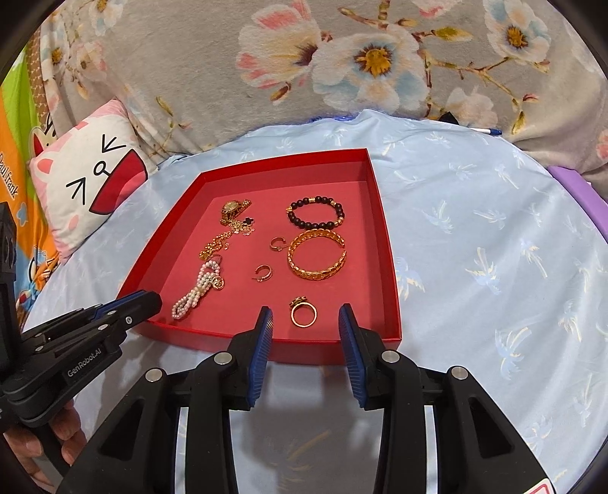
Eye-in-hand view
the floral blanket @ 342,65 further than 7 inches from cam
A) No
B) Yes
B)
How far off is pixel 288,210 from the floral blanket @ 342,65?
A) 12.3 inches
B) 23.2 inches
A)
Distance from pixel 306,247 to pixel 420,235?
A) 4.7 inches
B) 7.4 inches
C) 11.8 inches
A)
